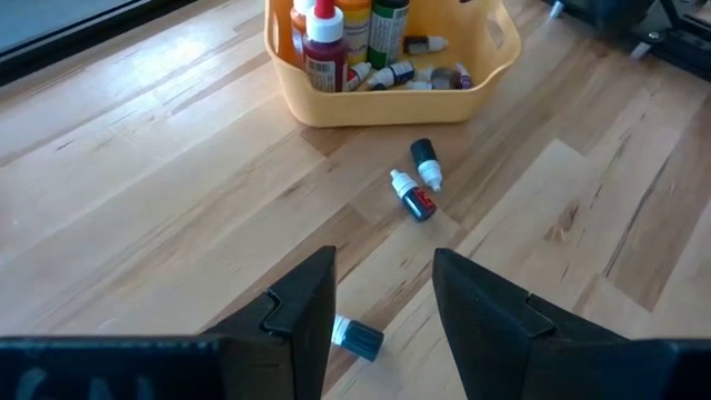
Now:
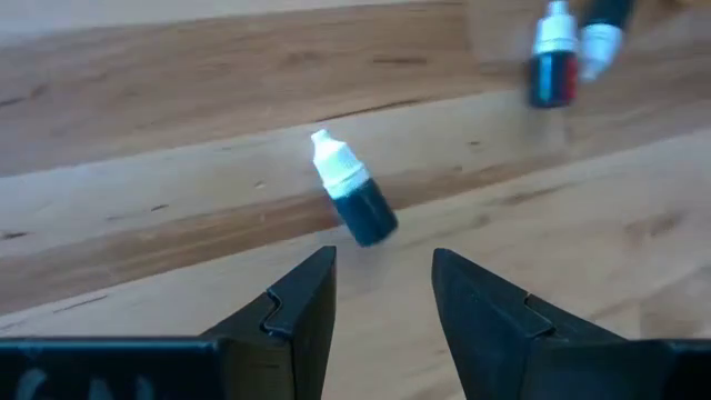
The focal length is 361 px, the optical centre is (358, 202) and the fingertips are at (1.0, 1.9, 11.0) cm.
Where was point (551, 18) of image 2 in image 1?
[395, 179]
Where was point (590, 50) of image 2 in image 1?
[426, 176]
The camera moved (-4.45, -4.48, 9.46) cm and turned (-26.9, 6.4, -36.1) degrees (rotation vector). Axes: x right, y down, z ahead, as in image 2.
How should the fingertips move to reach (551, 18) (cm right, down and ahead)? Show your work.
Match in image 1: (395, 179)
Lens distortion: small
With the camera's turn undone = (395, 179) rotated by (26.9, -6.4, 36.1) degrees = (423, 22)
Shift in x = 423 − 551 = -128 px
Pixels from centre = 423 − 358 = 65 px
Depth = (focal length × move right − pixels from centre × move ahead) / shift = (361 × (-4.45) − 65 × 9.46) / (-128) = (-1606.45 − 614.9) / (-128) = -2221.35 / (-128) = 17.4 cm
Right of the camera ≈ 9.5 cm
Down from the camera ≈ -9.1 cm
From the fingertips = (right, down, depth) − fingertips = (9.5, -9.1, 17.4) − (1.0, 1.9, 11.0) = (8.5, -11.0, 6.4) cm
Between the fingers? no
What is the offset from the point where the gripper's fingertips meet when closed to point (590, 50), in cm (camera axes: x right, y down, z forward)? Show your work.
Match in image 1: (426, 176)
Lens distortion: small
With the camera's turn undone = (426, 176) rotated by (26.9, -6.4, 36.1) degrees = (451, 41)
Shift in x = 451 − 590 = -139 px
Pixels from centre = 451 − 358 = 93 px
Depth = (focal length × move right − pixels from centre × move ahead) / shift = (361 × (-4.45) − 93 × 9.46) / (-139) = (-1606.45 − 879.78) / (-139) = -2486.23 / (-139) = 17.9 cm
Right of the camera ≈ 11.7 cm
Down from the camera ≈ -7.7 cm
From the fingertips = (right, down, depth) − fingertips = (11.7, -7.7, 17.9) − (1.0, 1.9, 11.0) = (10.7, -9.6, 6.9) cm
Between the fingers? no
